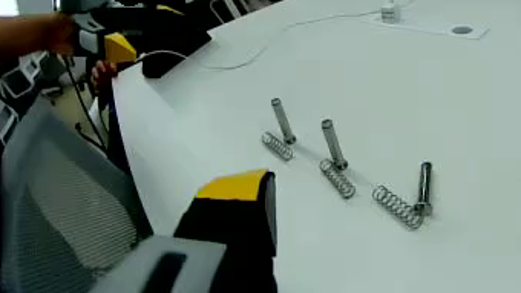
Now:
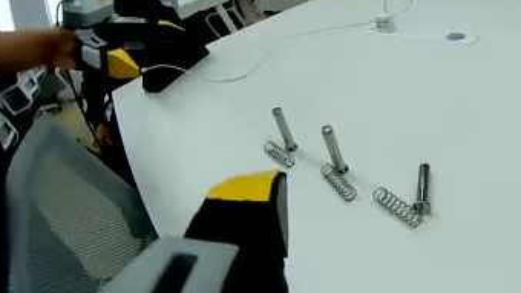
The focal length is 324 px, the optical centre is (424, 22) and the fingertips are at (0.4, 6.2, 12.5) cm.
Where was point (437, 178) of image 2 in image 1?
[439, 178]
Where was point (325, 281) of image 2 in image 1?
[324, 279]
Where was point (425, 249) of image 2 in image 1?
[426, 249]
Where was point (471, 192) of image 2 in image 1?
[473, 192]
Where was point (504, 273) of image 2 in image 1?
[507, 277]
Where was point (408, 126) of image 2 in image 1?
[412, 120]
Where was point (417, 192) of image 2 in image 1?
[419, 192]
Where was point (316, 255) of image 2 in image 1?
[314, 253]
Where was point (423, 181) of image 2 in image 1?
[425, 181]
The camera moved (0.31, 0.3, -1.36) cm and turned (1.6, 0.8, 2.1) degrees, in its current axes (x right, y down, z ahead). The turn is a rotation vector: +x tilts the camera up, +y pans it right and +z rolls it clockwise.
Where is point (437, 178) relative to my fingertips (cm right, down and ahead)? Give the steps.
Match in image 1: (439, 178)
Lens distortion: noticeable, but triangulation still works here
Without the rotation = (439, 178) rotated by (-1.6, -0.8, -2.1) degrees = (441, 189)
Disparity in y = 189 − 178 = 11 px
Pixels from centre = 189 − 22 = 167 px
Depth = (focal length × move down − pixels from centre × move ahead) ÷ disparity = (324 × 0.3 − 167 × (-1.36)) ÷ 11 = (97.2 − (-227.12)) ÷ 11 = 324.32 ÷ 11 = 29.5 cm
Right of the camera ≈ 1.3 cm
Down from the camera ≈ 15.5 cm
Offset = (right, down, depth) − fingertips = (1.3, 15.5, 29.5) − (0.4, 6.2, 12.5) = (0.9, 9.3, 17.0) cm
Would the fingertips close on that exact spot? no
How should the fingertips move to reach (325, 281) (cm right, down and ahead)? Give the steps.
Match in image 1: (324, 279)
Lens distortion: too large to triangulate
Depth by eye ≈ 18.4 cm
Right of the camera ≈ -7.7 cm
Down from the camera ≈ 20.3 cm
Offset = (right, down, depth) − fingertips = (-7.7, 20.3, 18.4) − (0.4, 6.2, 12.5) = (-8.1, 14.1, 5.9) cm
Would the fingertips close on that exact spot? no
